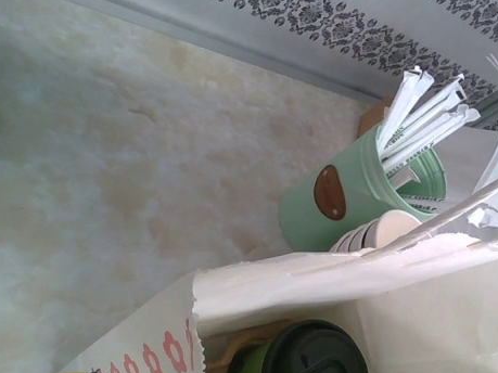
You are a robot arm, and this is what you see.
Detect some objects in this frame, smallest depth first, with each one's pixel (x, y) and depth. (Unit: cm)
1. wrapped paper straw: [404, 176], 35.6 cm
2. stacked paper cup: [392, 224], 36.2 cm
3. wrapped paper straw: [414, 85], 37.2 cm
4. green coffee cup: [354, 190], 40.4 cm

